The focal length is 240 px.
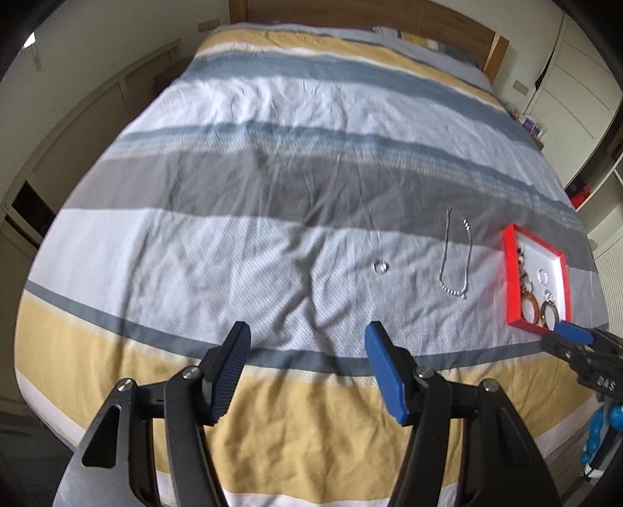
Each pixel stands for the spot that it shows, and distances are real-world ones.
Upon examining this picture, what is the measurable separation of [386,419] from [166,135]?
2.229ft

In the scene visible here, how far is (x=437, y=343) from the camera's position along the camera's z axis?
0.274 metres

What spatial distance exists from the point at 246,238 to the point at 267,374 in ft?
0.589

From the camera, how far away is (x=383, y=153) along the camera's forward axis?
16.91 inches

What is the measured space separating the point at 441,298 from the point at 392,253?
98mm

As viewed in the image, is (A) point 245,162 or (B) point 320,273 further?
(A) point 245,162

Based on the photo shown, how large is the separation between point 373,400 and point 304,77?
0.856 meters

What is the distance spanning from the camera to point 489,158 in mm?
484

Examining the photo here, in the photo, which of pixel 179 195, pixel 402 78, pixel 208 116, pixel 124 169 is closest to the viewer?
pixel 179 195

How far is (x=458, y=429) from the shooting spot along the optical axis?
8.37 inches

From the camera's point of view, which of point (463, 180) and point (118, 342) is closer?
point (118, 342)

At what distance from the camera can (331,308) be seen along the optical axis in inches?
11.45

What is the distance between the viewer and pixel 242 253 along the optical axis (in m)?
0.312

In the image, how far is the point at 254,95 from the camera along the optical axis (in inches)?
20.71

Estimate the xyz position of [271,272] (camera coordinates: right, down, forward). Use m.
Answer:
(-0.047, 0.012, 0.300)

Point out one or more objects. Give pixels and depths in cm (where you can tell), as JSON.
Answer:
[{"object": "low wall panel", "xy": [78, 129]}, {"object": "necklace", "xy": [456, 254]}, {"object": "bed", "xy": [272, 116], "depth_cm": 46.7}, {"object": "wooden headboard", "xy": [428, 19]}]

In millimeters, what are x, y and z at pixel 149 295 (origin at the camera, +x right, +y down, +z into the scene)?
(-216, 45, 271)

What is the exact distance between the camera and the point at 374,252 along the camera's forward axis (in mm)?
328
